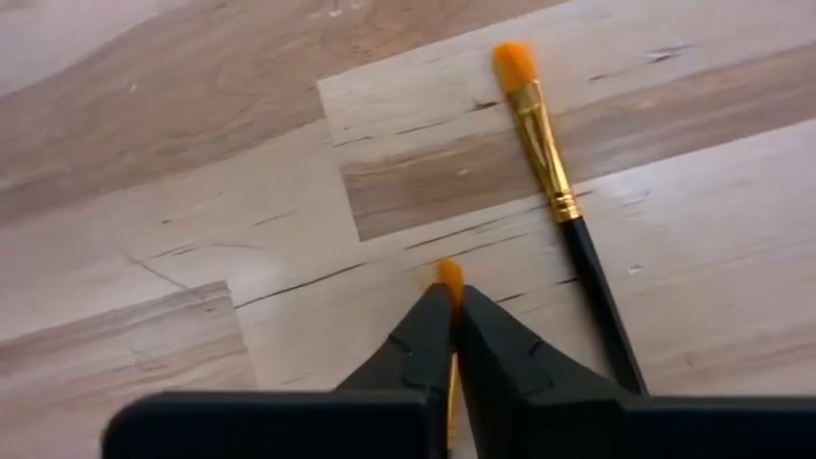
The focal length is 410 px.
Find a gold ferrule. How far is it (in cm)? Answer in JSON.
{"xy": [528, 97], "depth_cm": 9.6}
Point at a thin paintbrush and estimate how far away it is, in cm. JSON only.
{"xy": [514, 56], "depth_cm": 9.5}
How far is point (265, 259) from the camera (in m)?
0.10
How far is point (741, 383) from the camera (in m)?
0.10
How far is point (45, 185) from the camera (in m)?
0.11
